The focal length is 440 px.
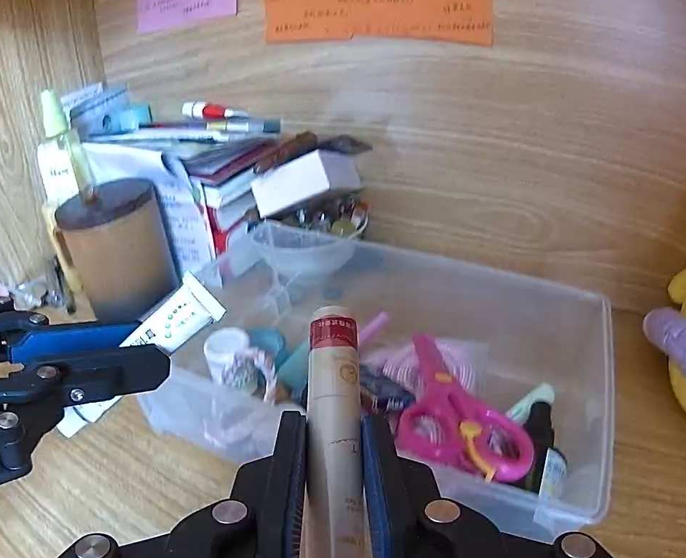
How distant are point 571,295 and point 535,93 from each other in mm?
163

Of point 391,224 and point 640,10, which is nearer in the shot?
point 640,10

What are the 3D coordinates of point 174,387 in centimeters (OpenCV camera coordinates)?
(-8.8, 5.5, 21.4)

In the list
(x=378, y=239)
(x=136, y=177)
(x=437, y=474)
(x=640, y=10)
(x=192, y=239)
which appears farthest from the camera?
(x=378, y=239)

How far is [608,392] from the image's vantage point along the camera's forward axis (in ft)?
0.597

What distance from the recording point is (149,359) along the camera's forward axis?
149mm

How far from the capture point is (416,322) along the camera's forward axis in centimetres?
32.0

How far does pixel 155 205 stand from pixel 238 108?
152 millimetres

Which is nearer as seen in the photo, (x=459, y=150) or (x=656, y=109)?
(x=656, y=109)

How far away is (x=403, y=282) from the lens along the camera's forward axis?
12.10 inches

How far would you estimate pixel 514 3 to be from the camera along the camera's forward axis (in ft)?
0.898

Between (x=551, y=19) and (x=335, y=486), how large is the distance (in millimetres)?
339

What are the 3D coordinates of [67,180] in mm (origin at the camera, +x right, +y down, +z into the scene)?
(-250, -96, 344)

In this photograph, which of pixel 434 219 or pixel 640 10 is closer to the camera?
pixel 640 10

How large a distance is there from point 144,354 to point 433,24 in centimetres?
31.9

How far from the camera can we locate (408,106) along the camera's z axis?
0.358m

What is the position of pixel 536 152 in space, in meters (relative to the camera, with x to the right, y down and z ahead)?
(0.157, -0.105, 0.329)

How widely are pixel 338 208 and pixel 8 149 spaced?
1.258 feet

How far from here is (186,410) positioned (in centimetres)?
22.8

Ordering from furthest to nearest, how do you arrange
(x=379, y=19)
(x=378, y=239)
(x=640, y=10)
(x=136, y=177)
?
(x=378, y=239), (x=136, y=177), (x=379, y=19), (x=640, y=10)

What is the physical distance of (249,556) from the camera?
67 mm

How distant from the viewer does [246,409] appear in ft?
0.629

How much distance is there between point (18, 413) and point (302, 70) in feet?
1.217
